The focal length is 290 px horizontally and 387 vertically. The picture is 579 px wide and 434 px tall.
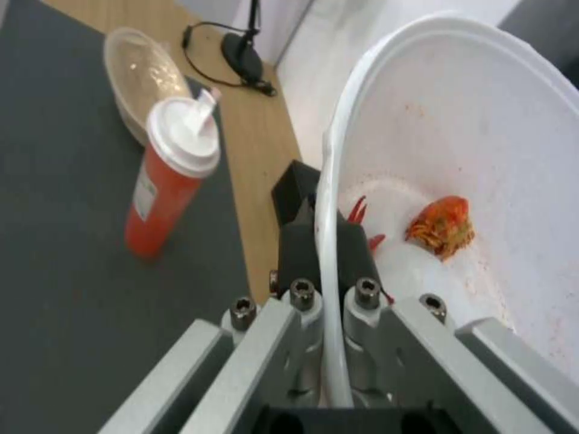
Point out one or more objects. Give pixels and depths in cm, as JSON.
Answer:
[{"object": "white bowl", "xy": [482, 170], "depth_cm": 19.9}]

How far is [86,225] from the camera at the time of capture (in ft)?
1.370

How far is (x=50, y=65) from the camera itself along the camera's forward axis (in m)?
0.486

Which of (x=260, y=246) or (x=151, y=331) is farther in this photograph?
(x=260, y=246)

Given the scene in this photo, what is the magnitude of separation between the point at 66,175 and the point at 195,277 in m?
0.220

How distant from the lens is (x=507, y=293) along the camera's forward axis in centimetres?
20.4

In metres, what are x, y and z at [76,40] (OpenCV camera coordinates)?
(-0.394, -0.243, 0.536)

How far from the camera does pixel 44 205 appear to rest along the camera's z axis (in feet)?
1.300

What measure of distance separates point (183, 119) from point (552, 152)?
1.131 feet

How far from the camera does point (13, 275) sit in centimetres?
34.5

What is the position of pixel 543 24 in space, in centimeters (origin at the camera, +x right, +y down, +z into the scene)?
(49.2, -27.9, 56.5)

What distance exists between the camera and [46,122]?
0.443 metres

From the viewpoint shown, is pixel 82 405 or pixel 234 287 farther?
pixel 234 287

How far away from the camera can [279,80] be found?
1.068 m

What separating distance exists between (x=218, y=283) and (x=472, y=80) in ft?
1.443

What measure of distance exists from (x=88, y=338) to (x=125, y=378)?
0.059 meters

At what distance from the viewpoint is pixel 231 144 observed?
0.711m

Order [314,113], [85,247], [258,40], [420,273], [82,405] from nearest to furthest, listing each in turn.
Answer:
[420,273]
[82,405]
[85,247]
[314,113]
[258,40]
